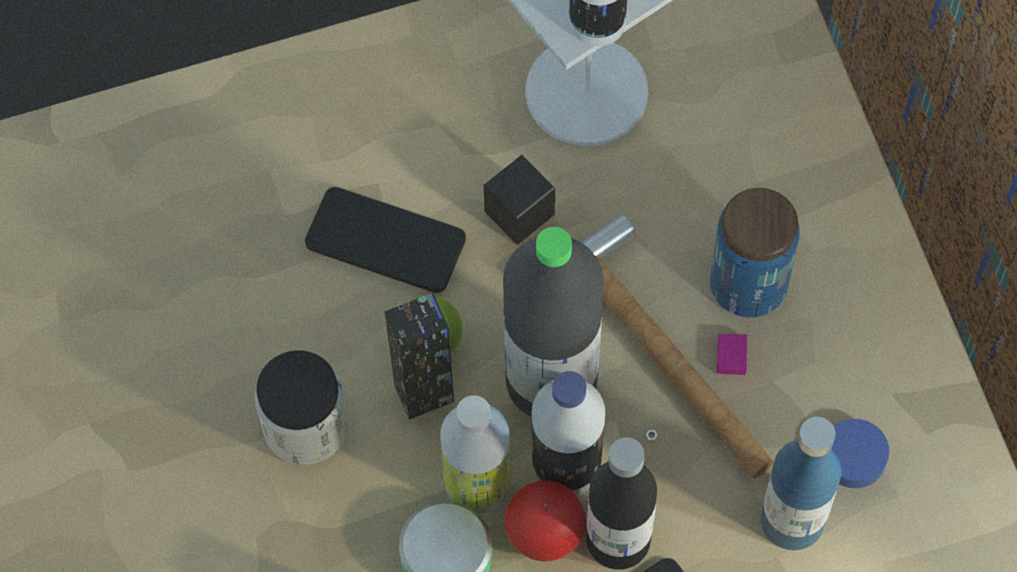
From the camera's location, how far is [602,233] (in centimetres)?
250.1

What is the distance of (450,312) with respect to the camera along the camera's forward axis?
8.011 ft

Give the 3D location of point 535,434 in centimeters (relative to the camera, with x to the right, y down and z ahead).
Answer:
(2.4, 13.4, 232.8)

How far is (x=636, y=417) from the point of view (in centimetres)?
245.3

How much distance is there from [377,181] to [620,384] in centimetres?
32.0

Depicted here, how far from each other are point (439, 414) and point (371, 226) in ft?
0.67

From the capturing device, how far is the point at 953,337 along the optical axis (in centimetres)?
248.3

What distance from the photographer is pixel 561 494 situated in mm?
2356

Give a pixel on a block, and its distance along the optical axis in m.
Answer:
(732,353), 2.462 m

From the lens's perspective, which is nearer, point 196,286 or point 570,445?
point 570,445

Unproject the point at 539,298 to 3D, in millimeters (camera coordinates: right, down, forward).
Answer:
(27, 11, 2222)

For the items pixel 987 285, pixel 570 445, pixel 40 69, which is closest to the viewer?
pixel 570 445

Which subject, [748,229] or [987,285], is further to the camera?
[987,285]

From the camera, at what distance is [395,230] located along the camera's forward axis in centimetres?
252.4

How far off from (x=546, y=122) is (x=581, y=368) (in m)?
0.33

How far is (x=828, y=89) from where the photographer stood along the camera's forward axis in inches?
102.03

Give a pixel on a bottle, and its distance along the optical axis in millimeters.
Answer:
(476, 455), 2288 millimeters

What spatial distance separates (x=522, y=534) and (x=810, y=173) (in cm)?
48.6

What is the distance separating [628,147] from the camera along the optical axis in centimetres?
256.8
